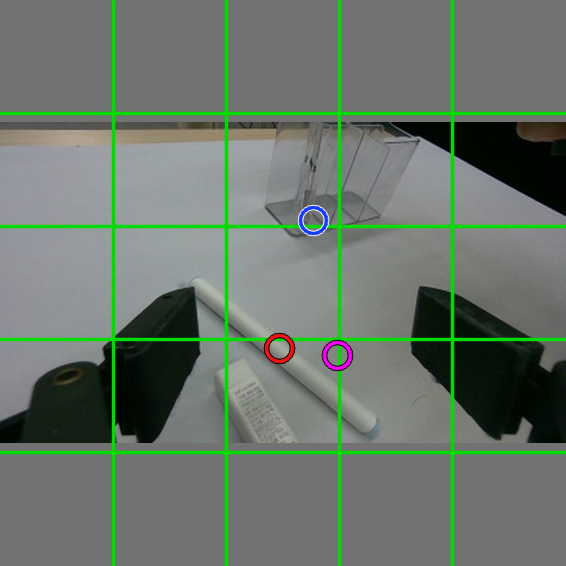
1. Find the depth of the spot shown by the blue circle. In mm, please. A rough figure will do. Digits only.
268
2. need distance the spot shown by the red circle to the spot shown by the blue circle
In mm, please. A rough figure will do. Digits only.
137
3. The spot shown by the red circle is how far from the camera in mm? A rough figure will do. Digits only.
176
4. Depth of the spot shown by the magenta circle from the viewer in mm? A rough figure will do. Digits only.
191
